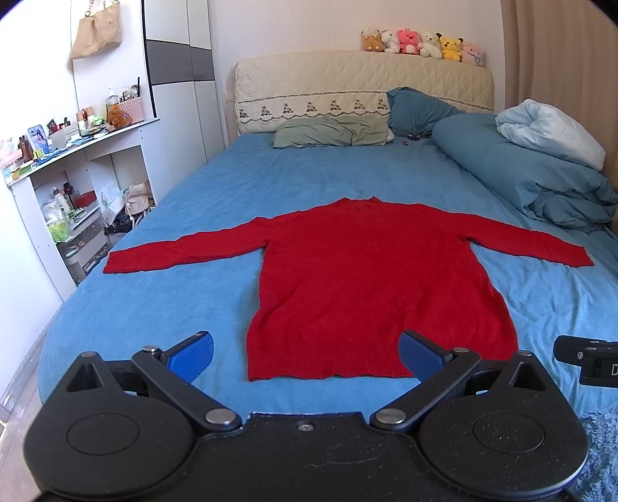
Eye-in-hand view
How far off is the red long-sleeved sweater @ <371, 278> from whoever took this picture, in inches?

19.6 inches

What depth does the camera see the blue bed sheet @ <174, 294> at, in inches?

19.6 inches

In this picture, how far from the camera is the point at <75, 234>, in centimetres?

93.1 centimetres

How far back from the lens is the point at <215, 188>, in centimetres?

94.8 centimetres

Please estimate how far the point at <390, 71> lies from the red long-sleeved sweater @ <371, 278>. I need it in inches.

64.1 inches

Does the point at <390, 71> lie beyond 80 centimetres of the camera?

yes

